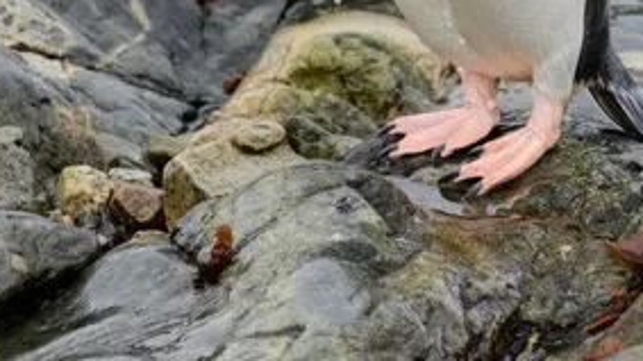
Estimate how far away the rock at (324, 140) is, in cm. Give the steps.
Opposite edges: (284, 121), (354, 149)
True size ≈ 23.1 cm
Apparent size = sqrt((354 - 284)^2 + (149 - 121)^2) = 75 px
Focal length ≈ 4000 px
Distance = focal length * true size / apparent size = 4000 * 23.1 / 75 = 1232.0 cm
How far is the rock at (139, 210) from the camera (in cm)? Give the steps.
Opposite edges: (107, 206), (163, 206)
True size ≈ 15.7 cm
Apparent size = 163 - 107 = 56 px
Distance = focal length * true size / apparent size = 4000 * 15.7 / 56 = 1121.4 cm
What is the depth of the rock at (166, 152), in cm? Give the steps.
Opposite edges: (152, 169), (190, 134)
True size ≈ 16.1 cm
Apparent size = sqrt((190 - 152)^2 + (169 - 134)^2) = 52 px
Distance = focal length * true size / apparent size = 4000 * 16.1 / 52 = 1238.5 cm
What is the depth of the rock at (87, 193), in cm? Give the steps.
Opposite edges: (54, 193), (111, 193)
True size ≈ 15.9 cm
Apparent size = 111 - 54 = 57 px
Distance = focal length * true size / apparent size = 4000 * 15.9 / 57 = 1115.8 cm
